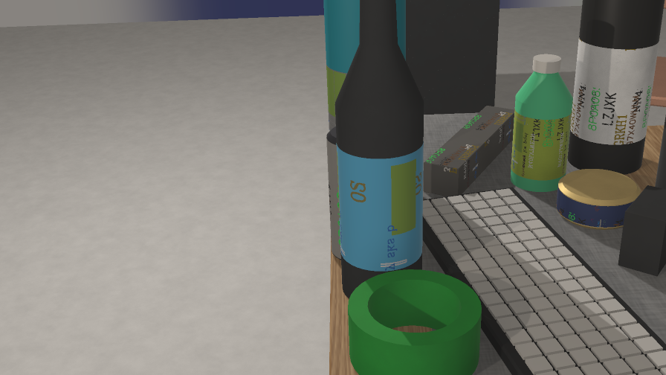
**Question:** Depth to the box at x=468, y=152, please. Report lengths in cm. Just the number.
**Answer:** 96.4

**Question:** Depth to the bottle at x=541, y=128, please. Report lengths in cm. Just the number.
**Answer:** 91.4

**Question:** Depth to the can at x=595, y=198, please. Report lengths in cm. Just the number.
**Answer:** 85.4

**Question:** Depth to the spot at x=586, y=155, please. Report lengths in cm. Just the number.
**Answer:** 98.3

**Question:** Depth to the spot at x=180, y=227, please. Report lengths in cm. Just the number.
**Answer:** 280.2

**Question:** Depth to the spot at x=417, y=257, please. Report lengths in cm. Just the number.
**Answer:** 74.8

**Question:** Depth of the spot at x=542, y=212 from the viewer (cm)? Just the number.
**Answer:** 90.4

**Question:** From the box at x=468, y=152, how far is the bottle at x=541, y=128 (cm)? Just the number.
**Answer:** 9.2

